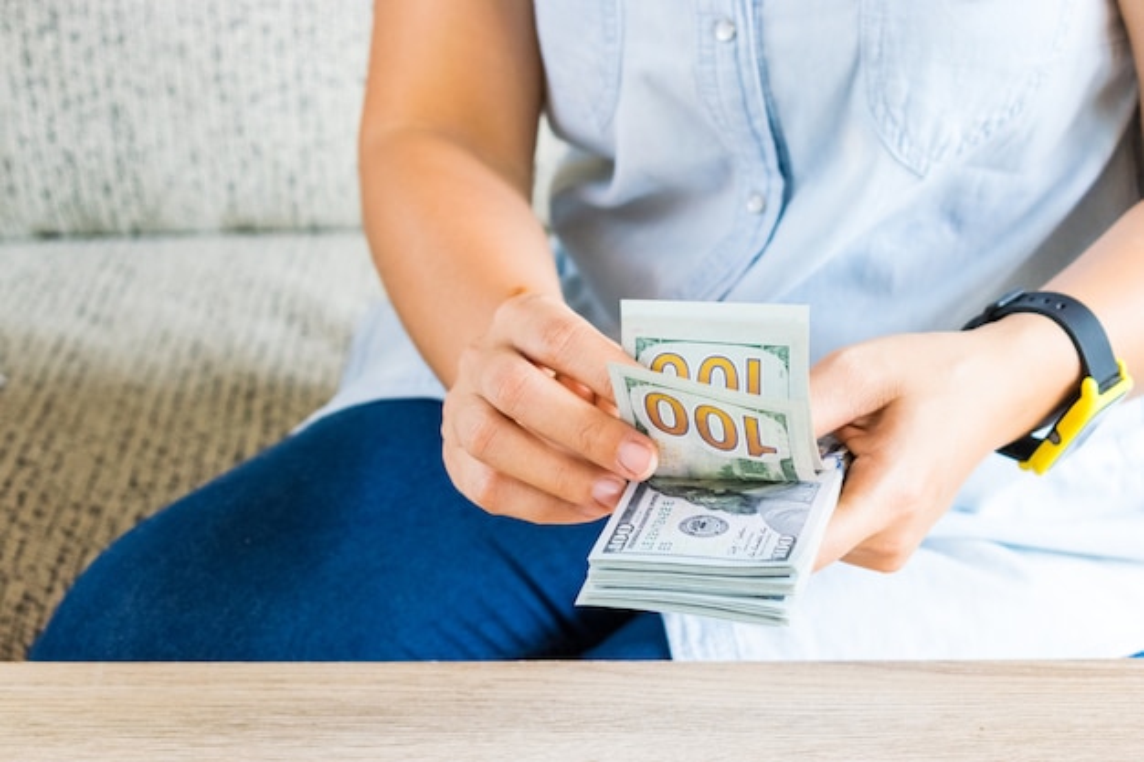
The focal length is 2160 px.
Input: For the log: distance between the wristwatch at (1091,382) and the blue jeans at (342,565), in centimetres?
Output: 29.5 cm.
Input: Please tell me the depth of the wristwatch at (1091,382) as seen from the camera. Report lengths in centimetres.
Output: 76.9 cm.
